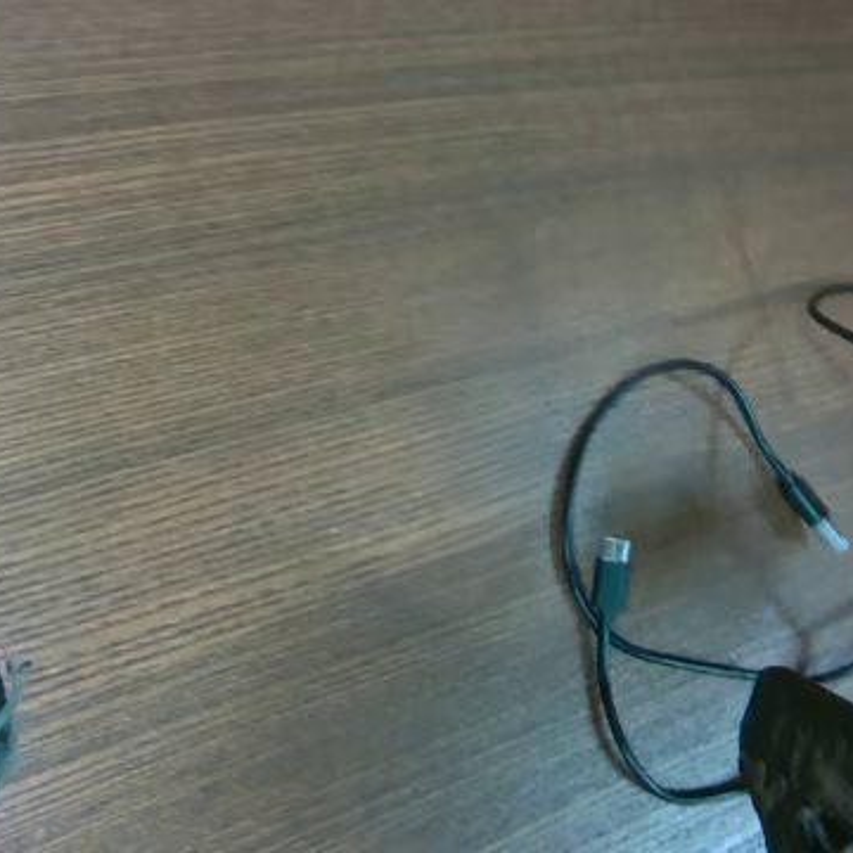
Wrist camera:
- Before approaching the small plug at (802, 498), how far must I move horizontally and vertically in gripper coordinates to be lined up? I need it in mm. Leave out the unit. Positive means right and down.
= [153, 74]
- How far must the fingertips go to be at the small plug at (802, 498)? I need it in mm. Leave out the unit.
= 240
